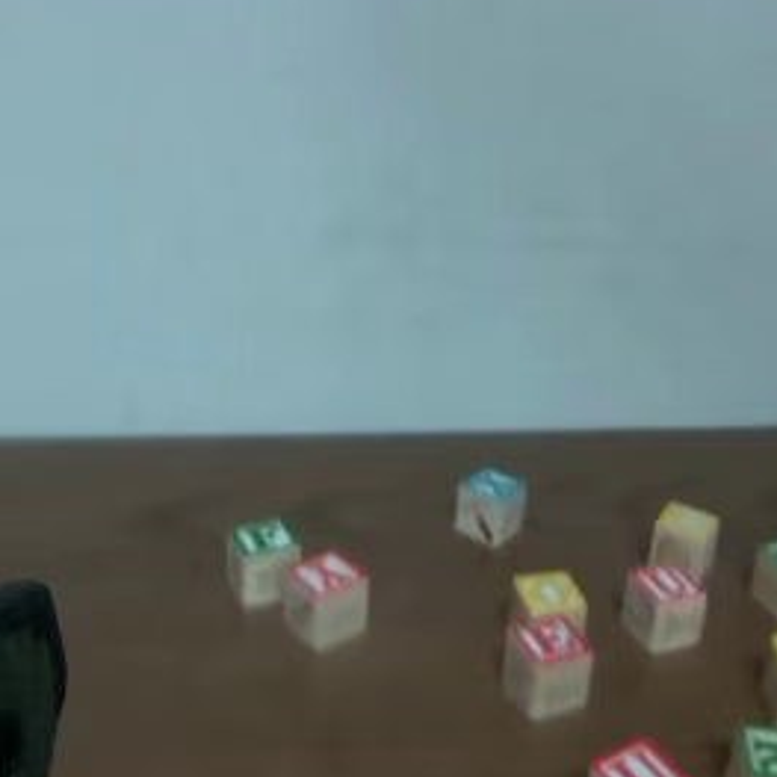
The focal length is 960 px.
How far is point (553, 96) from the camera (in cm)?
62.6
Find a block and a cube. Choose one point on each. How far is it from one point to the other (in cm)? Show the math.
Block: pixel (329, 580), depth: about 46.1 cm
Cube: pixel (651, 772), depth: about 36.6 cm
Difference across the image: about 14.5 cm
Depth difference = 46.1 - 36.6 = 9.5 cm
Straight-line distance = sqrt(difference across the image^2 + depth difference^2) = sqrt(14.5^2 + 9.5^2) = 17.3 cm
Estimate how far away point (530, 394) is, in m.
0.69
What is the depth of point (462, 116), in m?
0.62
